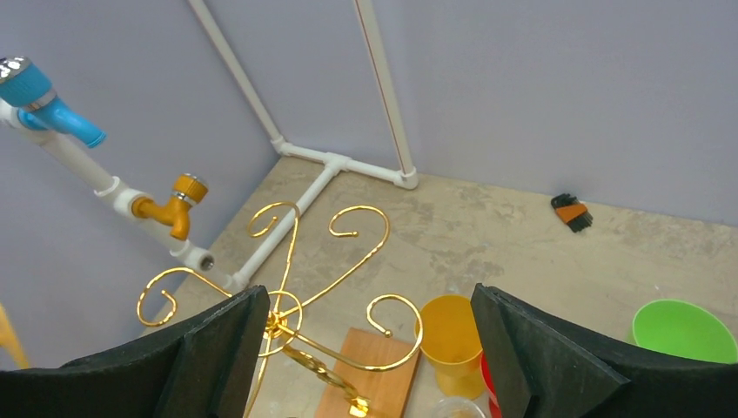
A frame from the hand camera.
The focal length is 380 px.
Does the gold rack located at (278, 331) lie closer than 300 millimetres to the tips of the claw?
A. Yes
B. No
A
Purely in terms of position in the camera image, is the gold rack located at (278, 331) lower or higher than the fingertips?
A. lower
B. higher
A
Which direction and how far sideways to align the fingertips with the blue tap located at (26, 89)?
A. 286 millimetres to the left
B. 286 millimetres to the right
A
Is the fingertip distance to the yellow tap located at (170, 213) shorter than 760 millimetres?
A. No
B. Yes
B
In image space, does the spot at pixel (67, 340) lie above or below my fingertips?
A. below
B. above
A
